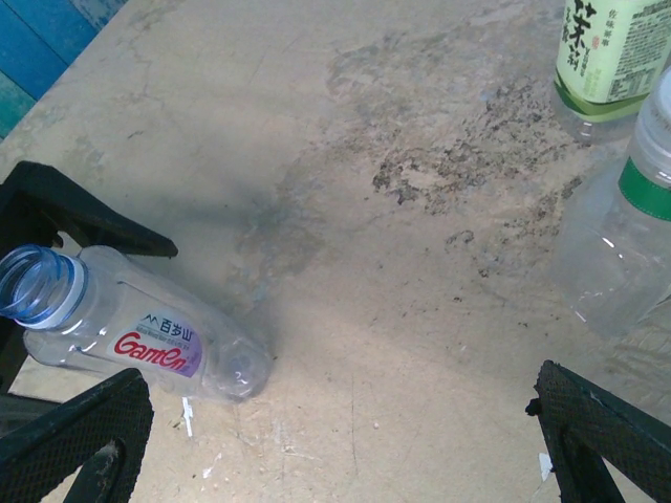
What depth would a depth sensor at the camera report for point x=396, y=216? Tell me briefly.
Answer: I'd say 32.9 cm.
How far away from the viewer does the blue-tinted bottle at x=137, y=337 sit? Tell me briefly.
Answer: The camera is 18.9 cm from the blue-tinted bottle at x=137, y=337.
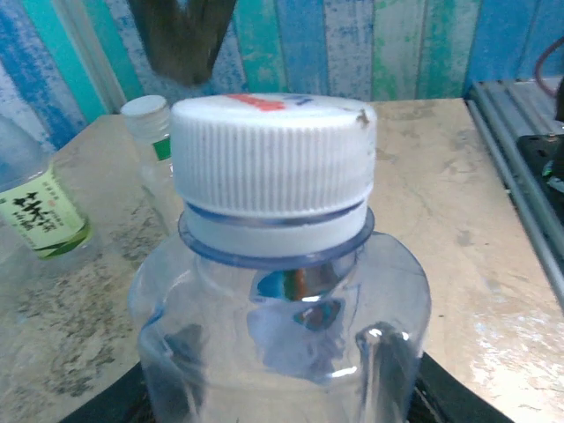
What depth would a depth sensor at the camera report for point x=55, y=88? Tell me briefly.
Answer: I'd say 63.8 cm.
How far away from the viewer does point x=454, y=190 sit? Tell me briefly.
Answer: The camera is 40.1 cm from point x=454, y=190.
